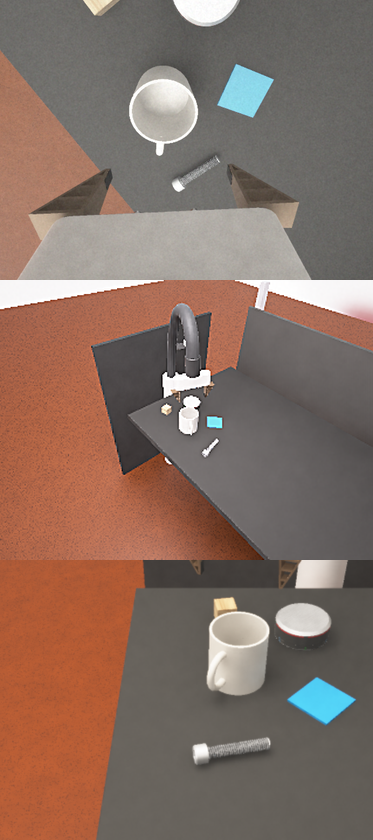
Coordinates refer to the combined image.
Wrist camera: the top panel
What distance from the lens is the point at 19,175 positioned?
1.246 meters

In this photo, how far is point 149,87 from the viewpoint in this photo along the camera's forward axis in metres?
0.326

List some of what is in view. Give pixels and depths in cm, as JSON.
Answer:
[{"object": "bolt", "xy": [193, 173], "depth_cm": 39.5}, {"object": "mug", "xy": [163, 106], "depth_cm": 34.3}, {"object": "tile", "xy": [244, 91], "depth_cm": 34.3}]

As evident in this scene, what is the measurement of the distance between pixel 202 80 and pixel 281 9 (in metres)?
0.141

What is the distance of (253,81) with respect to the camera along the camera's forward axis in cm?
33.7

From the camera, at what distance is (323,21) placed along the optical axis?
12.16 inches

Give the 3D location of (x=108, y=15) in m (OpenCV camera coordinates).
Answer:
(-0.100, -0.160, 0.283)

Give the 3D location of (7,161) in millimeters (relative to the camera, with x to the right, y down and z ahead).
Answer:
(-980, 117, 1195)

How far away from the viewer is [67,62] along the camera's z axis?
0.999 ft

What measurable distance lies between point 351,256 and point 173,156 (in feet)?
2.009

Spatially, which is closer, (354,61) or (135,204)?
(354,61)

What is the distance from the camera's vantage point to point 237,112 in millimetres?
363

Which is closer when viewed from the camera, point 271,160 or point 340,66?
point 340,66

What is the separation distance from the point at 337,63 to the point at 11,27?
46.2 cm

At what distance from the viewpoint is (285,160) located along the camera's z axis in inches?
16.53

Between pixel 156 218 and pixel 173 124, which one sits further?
pixel 173 124

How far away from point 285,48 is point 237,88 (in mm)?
87

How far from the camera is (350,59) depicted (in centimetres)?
33.8
